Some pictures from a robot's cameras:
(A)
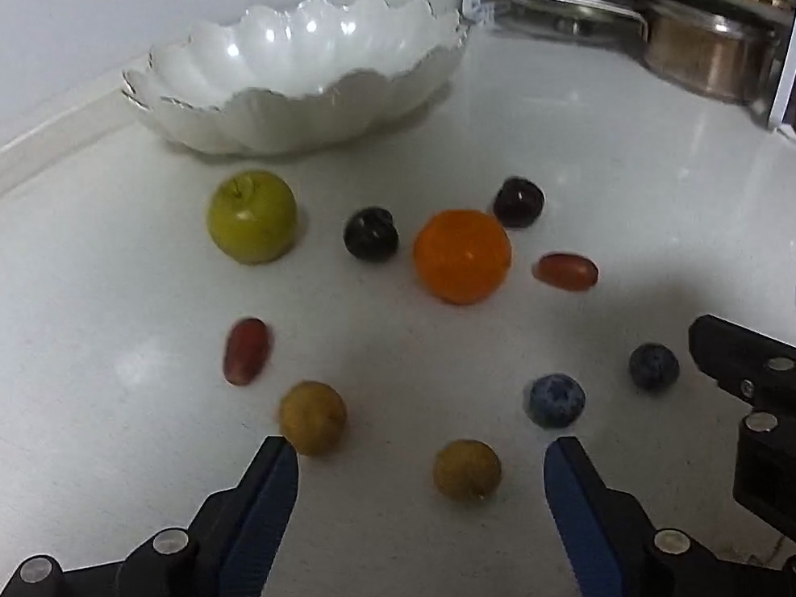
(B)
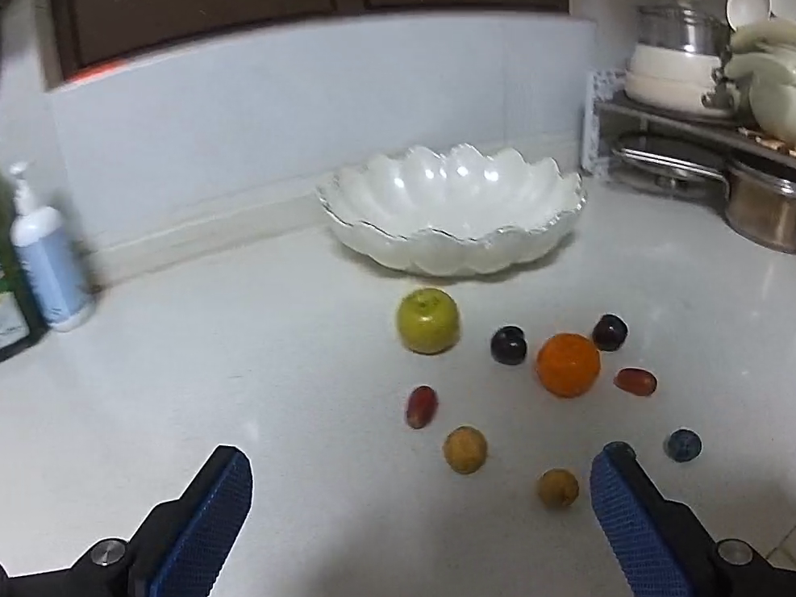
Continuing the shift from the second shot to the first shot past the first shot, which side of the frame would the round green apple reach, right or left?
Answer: left
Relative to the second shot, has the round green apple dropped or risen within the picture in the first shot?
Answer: risen
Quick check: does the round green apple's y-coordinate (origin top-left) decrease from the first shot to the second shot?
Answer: no
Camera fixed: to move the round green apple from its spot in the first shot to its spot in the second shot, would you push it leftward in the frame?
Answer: no
